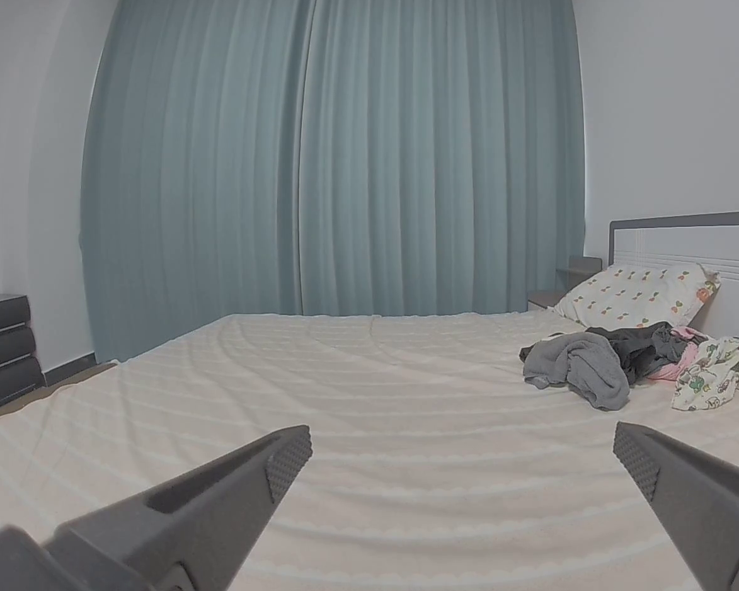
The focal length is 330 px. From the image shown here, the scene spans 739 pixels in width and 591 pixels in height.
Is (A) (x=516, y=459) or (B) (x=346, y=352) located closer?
(A) (x=516, y=459)

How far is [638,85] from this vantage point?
3.144 feet

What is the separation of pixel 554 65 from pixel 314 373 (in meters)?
2.121

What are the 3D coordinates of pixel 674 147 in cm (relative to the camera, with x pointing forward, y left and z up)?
(81.2, -114.0, 57.0)

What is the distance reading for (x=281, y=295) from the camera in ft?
6.075

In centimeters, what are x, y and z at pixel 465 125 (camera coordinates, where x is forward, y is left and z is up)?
(161.7, -49.7, 95.3)

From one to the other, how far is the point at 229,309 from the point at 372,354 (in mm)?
1193

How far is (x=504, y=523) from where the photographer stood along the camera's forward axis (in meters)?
0.346

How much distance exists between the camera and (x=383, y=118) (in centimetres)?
166.6

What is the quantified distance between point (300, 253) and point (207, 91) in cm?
116.7

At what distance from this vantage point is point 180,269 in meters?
1.915

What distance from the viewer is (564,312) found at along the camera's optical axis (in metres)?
1.261

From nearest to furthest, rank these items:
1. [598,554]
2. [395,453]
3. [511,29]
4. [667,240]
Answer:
1. [598,554]
2. [395,453]
3. [667,240]
4. [511,29]

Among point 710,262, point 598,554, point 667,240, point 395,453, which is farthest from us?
point 667,240

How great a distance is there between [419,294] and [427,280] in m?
0.088

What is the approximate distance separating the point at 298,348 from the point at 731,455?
1.176m

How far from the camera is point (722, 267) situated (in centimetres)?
62.5

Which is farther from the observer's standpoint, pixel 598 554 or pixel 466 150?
pixel 466 150

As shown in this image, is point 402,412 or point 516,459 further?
point 402,412

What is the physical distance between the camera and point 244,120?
173.5 centimetres

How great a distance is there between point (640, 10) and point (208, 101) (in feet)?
7.788

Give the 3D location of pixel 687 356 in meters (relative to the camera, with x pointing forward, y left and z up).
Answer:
(0.575, -0.793, -0.183)

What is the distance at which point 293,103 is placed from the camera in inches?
66.51
